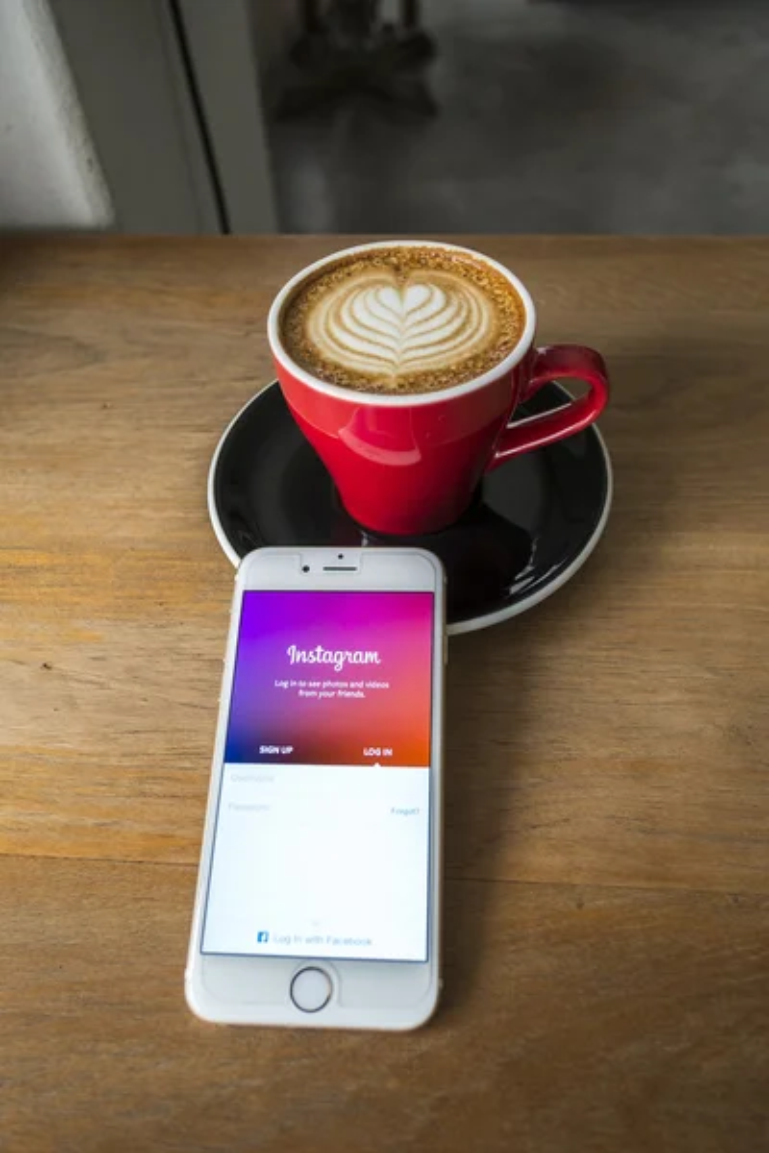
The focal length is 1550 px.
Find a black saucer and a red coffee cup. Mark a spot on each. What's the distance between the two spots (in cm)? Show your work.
Black saucer: pixel (473, 550), depth: about 51.9 cm
Red coffee cup: pixel (433, 429), depth: about 47.5 cm
Offset across the image: about 3.9 cm
Depth offset = 51.9 - 47.5 = 4.4 cm
Distance = sqrt(offset across the image^2 + depth offset^2) = sqrt(3.9^2 + 4.4^2) = 5.9 cm
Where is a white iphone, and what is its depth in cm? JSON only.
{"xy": [325, 794], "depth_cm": 46.0}
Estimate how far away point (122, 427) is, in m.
0.581
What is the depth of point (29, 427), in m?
0.585
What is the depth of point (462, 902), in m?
0.456
